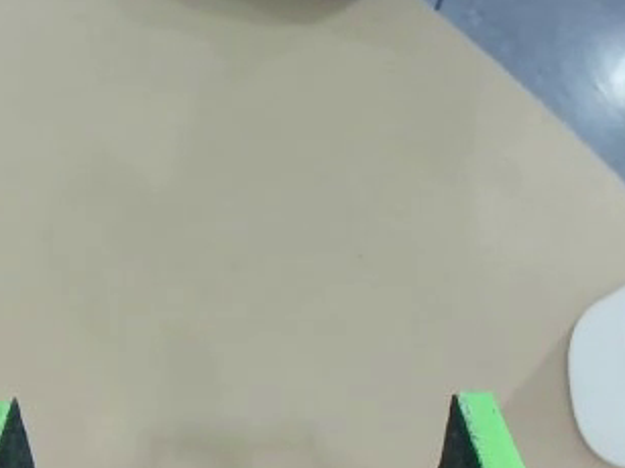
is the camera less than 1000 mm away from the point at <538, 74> nope
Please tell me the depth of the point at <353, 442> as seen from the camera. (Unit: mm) 479
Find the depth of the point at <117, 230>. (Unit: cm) 50.7
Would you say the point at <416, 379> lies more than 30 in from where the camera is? nope
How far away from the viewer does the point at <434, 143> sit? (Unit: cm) 55.9
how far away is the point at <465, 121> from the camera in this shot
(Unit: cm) 56.9
